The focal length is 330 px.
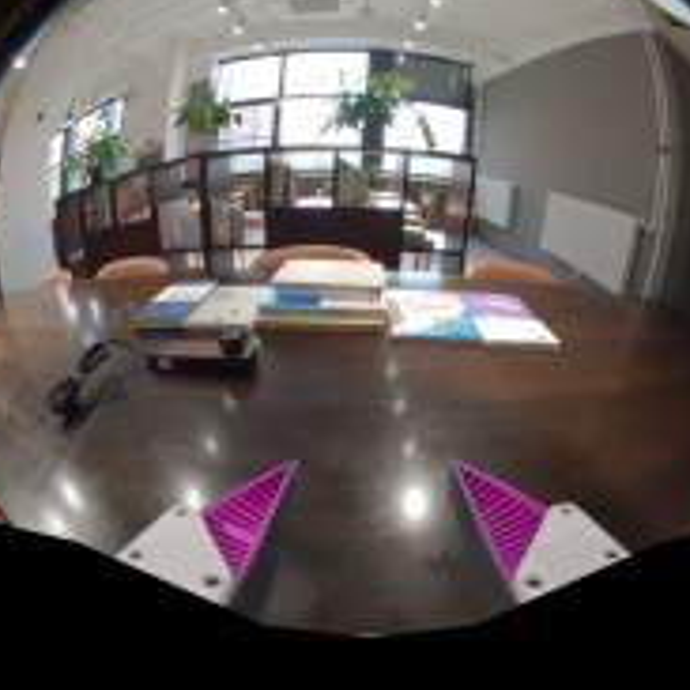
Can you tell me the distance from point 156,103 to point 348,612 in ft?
24.154

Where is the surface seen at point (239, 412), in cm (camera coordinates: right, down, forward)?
(-15.8, 10.0, 46.8)

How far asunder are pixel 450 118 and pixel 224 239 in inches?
221.93

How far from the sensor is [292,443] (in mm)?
423

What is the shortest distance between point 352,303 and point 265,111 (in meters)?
6.597

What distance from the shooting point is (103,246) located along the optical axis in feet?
6.118

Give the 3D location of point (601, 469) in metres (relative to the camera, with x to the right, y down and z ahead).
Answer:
(0.365, 0.185, 0.341)

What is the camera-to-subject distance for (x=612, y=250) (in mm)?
2124

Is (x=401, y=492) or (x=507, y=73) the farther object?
(x=507, y=73)

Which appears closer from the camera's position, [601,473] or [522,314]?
[601,473]

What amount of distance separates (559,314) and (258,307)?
80.5 centimetres

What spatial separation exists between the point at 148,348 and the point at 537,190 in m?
4.578

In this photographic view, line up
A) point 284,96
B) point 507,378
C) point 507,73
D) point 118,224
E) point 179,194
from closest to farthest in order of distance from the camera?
point 507,378 → point 118,224 → point 179,194 → point 507,73 → point 284,96

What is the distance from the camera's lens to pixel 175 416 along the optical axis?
0.449 metres

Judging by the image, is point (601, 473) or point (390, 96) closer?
point (601, 473)

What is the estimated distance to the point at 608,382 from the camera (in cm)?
51.9

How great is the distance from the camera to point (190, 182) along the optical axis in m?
5.218

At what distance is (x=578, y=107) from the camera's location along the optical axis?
2.142 metres

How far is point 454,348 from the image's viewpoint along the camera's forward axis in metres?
0.636

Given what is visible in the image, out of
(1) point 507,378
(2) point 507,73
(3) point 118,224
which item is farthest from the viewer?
(2) point 507,73

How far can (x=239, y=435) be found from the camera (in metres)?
0.429

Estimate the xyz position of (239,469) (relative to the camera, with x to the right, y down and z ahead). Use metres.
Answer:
(-0.134, 0.155, 0.379)

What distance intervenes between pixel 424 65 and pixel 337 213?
557.5cm
